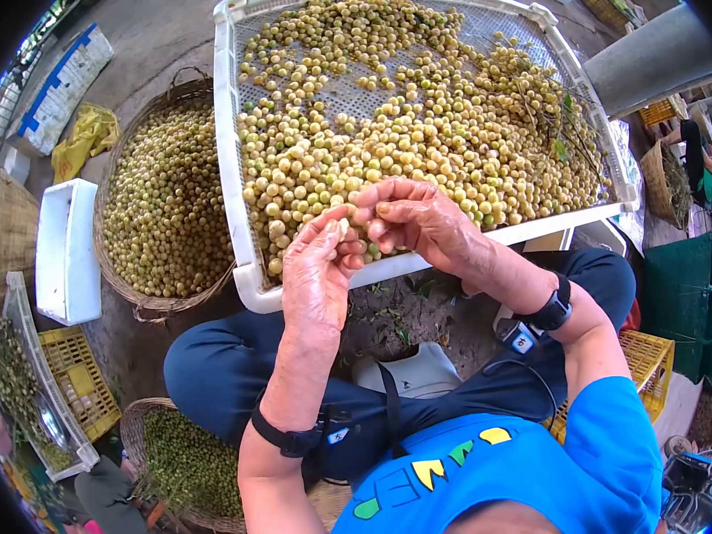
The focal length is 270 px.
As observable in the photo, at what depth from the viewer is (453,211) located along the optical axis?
0.738 ft

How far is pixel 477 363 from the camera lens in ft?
2.361

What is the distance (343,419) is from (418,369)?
331 millimetres

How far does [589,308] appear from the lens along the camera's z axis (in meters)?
0.223

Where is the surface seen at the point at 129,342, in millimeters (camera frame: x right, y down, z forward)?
(-769, 241, 658)

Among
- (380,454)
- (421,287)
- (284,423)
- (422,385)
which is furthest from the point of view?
(421,287)

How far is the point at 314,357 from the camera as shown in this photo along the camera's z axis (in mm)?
230

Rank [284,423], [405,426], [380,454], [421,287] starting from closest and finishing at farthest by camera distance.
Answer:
[284,423] < [380,454] < [405,426] < [421,287]

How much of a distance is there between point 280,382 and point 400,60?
517mm

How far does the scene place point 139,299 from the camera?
475 mm

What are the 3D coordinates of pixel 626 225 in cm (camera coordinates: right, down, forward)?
(126.7, -21.6, 79.9)

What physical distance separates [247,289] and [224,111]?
262 mm

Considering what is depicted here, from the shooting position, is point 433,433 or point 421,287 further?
point 421,287

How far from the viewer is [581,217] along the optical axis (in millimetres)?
384

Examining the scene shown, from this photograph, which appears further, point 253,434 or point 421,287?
point 421,287

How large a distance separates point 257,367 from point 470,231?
26.1cm

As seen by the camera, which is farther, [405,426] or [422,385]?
[422,385]

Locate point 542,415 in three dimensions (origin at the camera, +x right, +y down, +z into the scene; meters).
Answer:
(0.302, 0.241, 0.321)

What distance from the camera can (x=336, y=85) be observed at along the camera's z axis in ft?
1.212

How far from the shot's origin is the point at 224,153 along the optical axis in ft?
1.059

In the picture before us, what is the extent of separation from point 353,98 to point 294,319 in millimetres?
349

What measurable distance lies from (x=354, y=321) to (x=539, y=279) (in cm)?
52.5

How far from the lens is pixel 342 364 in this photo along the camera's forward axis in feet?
2.332
